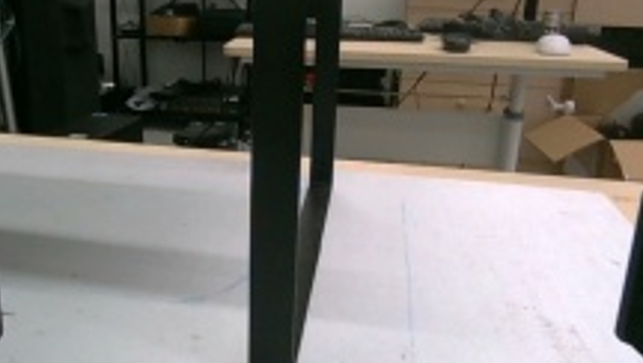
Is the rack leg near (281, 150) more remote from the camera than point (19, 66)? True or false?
false

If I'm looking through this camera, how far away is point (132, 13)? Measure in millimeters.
about 3314 millimeters

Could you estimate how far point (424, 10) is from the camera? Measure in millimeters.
about 2348 millimeters

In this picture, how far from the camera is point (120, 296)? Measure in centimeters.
about 26.8 centimeters

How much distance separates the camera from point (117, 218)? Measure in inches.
about 13.6 inches

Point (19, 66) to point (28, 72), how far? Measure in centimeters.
about 6.2 centimeters

